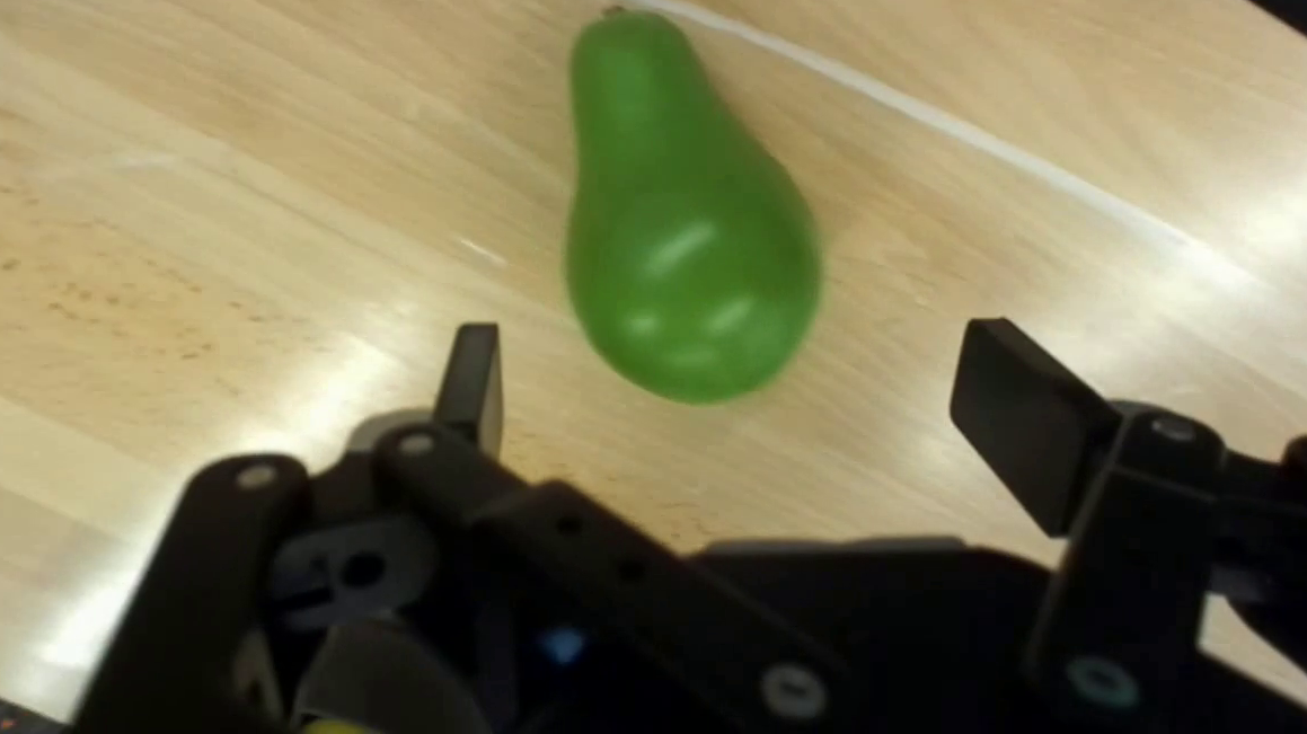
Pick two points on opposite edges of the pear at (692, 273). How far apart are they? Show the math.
Physical size ≈ 8.4 cm
Opposite edges: (688, 402), (699, 55)
Size in pixels = √((699 - 688)² + (402 - 55)²) = 347 px
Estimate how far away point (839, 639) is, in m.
0.08
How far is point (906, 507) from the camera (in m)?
0.26
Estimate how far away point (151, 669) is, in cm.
7.5
